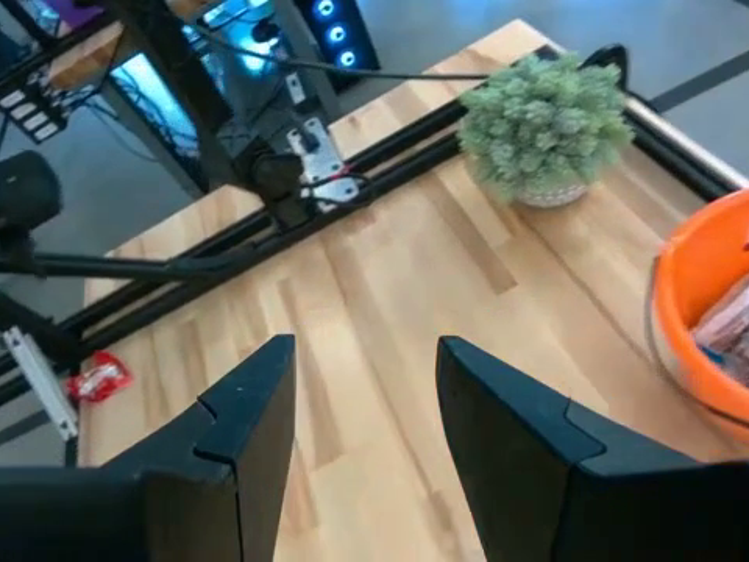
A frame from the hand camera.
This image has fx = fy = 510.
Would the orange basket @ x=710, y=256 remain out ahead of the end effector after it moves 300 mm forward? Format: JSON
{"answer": false}
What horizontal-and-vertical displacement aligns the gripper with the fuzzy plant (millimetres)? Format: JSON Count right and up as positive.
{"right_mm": 176, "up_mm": 20}
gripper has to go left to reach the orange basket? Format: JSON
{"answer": false}
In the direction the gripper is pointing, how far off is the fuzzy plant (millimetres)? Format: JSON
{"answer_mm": 368}
